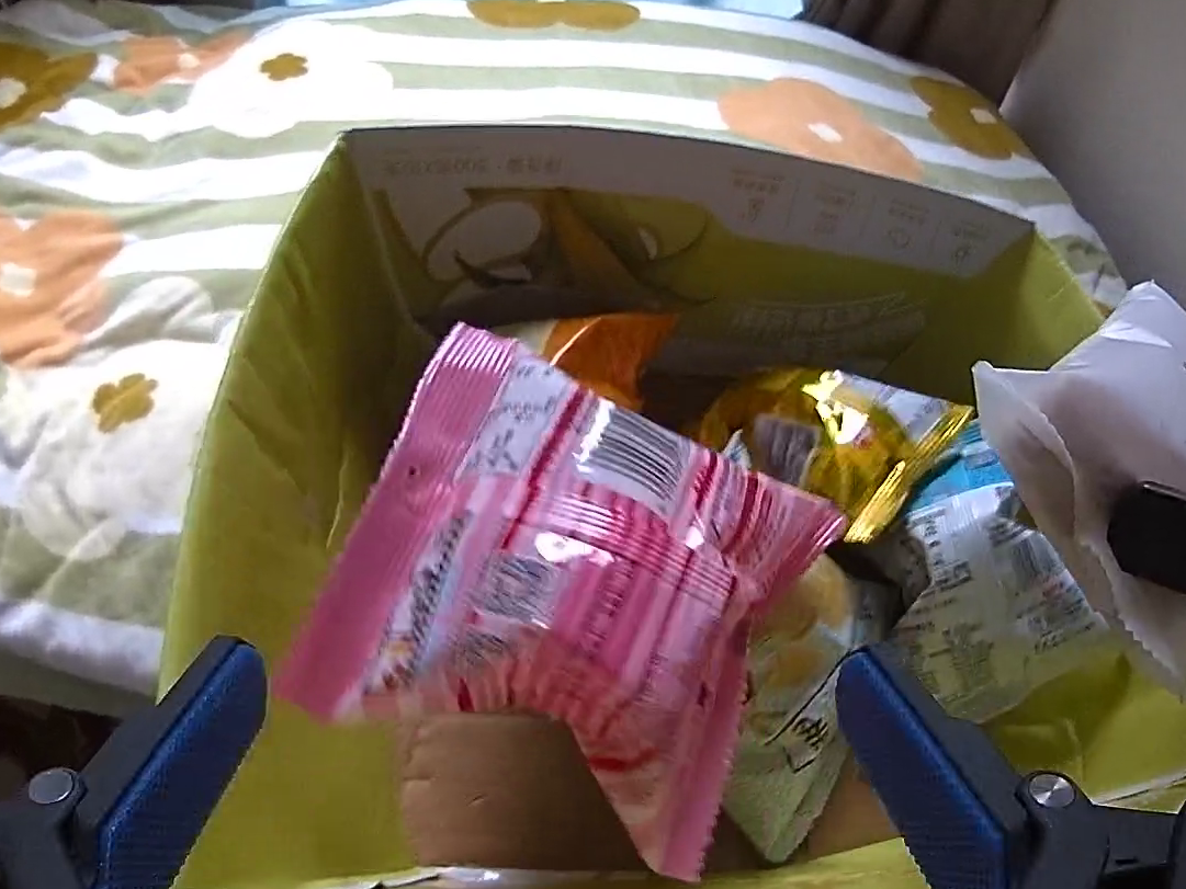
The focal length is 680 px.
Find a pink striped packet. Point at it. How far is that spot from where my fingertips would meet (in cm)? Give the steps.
Where the fingertips would meet: at (551, 627), depth ≈ 13.1 cm
Pink striped packet: at (544, 550), depth ≈ 14.4 cm
Forward = object depth - fingertip depth = 14.4 - 13.1 = 1.3 cm
Right of the fingertips ≈ -0.2 cm
Down from the fingertips ≈ -1.3 cm
Total distance = √(forward² + right² + down²) = √(1.3² + (-0.2)² + (-1.3)²) = 1.8 cm
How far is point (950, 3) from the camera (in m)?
0.957
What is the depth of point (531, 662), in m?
0.137
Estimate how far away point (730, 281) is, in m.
0.277
